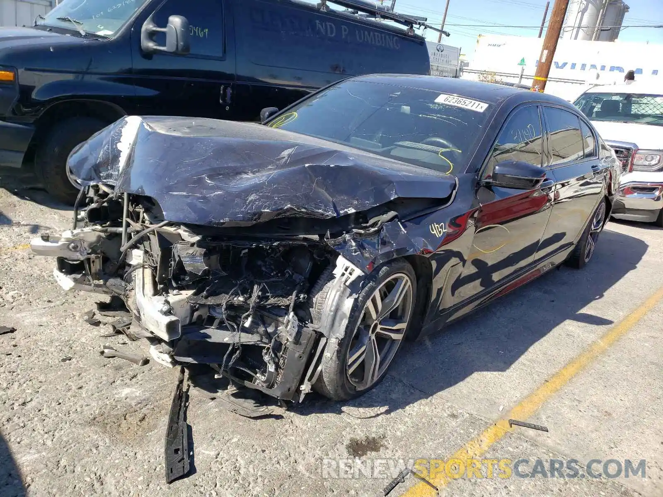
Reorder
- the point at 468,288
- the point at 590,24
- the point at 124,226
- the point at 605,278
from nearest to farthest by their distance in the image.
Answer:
the point at 124,226 → the point at 468,288 → the point at 605,278 → the point at 590,24

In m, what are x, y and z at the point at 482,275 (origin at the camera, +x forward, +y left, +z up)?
(3.68, -1.04, -0.18)

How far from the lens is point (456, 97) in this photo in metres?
3.94

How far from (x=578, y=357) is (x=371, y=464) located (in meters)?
2.14

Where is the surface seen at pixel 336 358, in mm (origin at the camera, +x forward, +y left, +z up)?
(2688, -26, -553)

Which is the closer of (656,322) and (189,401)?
(189,401)

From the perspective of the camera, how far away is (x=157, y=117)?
138 inches

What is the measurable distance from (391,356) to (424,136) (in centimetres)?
152

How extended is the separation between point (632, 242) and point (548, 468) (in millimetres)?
5922

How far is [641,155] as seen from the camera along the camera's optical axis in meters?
8.23

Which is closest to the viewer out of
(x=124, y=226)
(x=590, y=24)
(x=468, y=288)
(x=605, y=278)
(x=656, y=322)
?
(x=124, y=226)

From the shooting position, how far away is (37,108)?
5.01 m

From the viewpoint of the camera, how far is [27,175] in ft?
20.4

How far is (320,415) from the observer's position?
287cm

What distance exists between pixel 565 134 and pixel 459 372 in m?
2.49

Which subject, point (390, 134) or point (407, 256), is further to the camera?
point (390, 134)

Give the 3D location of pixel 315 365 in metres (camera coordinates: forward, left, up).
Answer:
(2.71, 0.08, -0.59)

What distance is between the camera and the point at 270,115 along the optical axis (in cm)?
463

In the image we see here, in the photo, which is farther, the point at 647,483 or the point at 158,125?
the point at 158,125

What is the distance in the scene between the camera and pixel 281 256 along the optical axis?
273cm

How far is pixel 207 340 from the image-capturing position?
2.61m

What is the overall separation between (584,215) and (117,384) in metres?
4.45

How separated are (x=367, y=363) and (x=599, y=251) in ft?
16.8
